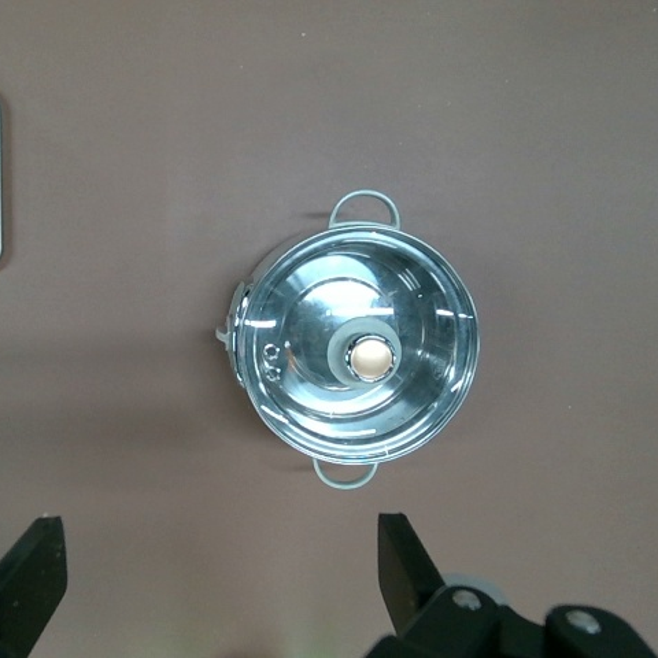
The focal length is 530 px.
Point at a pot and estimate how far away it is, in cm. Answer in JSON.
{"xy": [350, 336], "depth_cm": 48.9}
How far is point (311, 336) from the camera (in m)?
0.618
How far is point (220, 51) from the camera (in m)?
0.615
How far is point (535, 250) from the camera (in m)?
0.652
